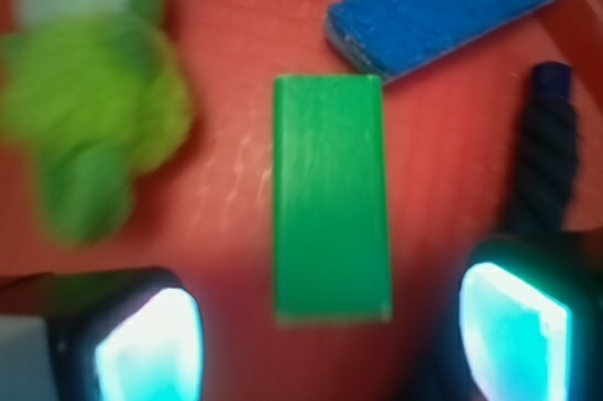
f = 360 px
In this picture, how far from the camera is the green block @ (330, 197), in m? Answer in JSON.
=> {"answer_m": 0.091}
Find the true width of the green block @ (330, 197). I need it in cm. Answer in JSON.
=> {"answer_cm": 2.8}
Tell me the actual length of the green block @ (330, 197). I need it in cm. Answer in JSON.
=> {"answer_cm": 6.2}
